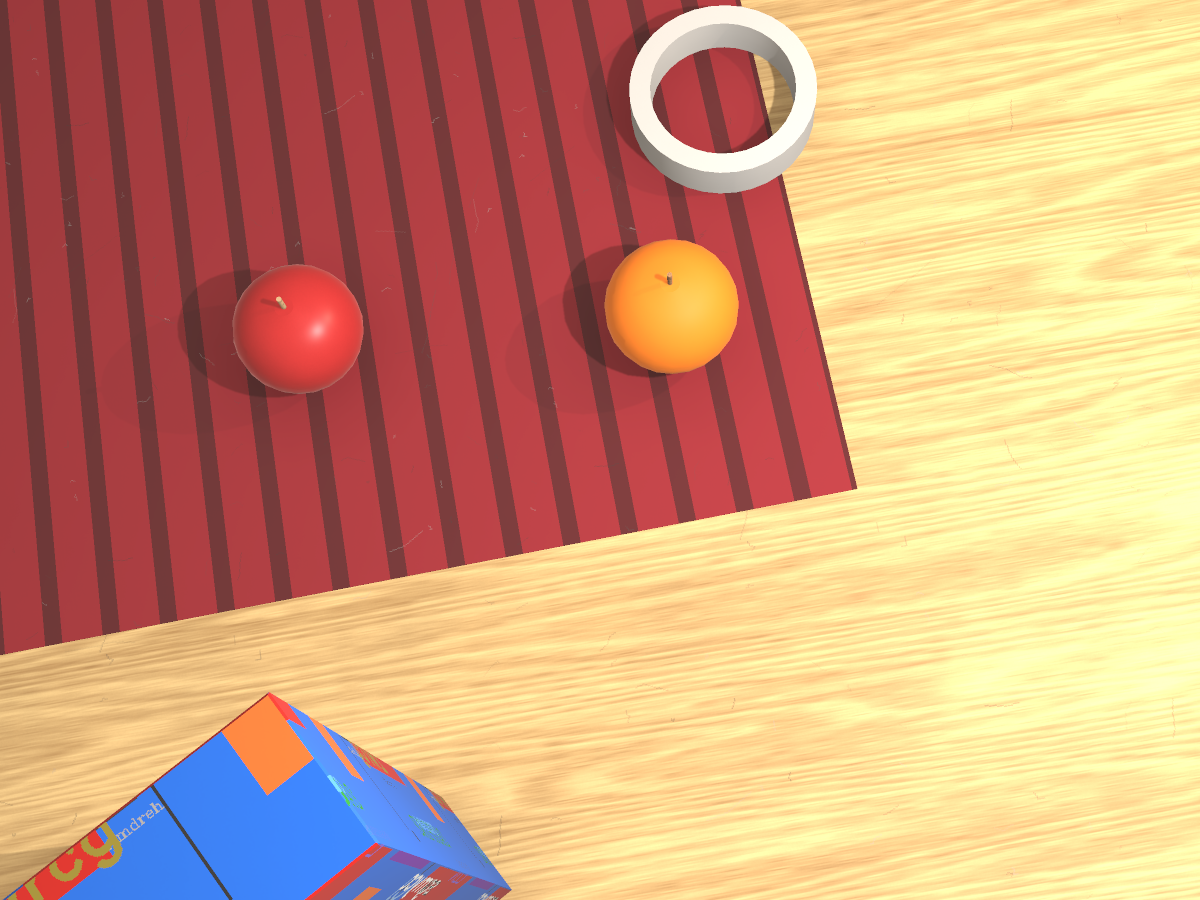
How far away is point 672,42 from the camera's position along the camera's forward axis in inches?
34.53

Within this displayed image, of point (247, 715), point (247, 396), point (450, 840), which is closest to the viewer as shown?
point (247, 715)

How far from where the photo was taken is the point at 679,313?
795mm

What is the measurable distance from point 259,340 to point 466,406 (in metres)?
0.110

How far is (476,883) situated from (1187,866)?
0.332 m

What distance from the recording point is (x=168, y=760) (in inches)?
31.77

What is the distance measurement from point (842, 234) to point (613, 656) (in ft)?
0.821

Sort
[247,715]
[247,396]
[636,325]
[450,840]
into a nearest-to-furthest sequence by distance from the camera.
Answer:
[247,715] < [450,840] < [636,325] < [247,396]

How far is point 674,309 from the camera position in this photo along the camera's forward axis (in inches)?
31.29

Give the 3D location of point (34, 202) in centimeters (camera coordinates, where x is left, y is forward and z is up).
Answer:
(30.6, 90.0, 13.4)

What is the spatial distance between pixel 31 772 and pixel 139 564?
11.2cm

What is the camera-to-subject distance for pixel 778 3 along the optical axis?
0.907 m

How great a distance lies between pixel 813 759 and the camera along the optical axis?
0.788m

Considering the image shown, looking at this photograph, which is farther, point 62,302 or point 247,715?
point 62,302

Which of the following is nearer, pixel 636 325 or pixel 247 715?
pixel 247 715

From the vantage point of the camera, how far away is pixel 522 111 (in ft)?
2.945

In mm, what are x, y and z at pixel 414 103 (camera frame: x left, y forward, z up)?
(101, 903, 188)

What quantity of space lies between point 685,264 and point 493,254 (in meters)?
0.122

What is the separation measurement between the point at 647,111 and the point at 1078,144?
0.743 ft

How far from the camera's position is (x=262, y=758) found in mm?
475

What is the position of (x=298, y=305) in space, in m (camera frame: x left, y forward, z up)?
(0.146, 0.808, 0.070)

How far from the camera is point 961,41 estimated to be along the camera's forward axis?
2.932 feet

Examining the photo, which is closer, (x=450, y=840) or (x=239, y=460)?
(x=450, y=840)
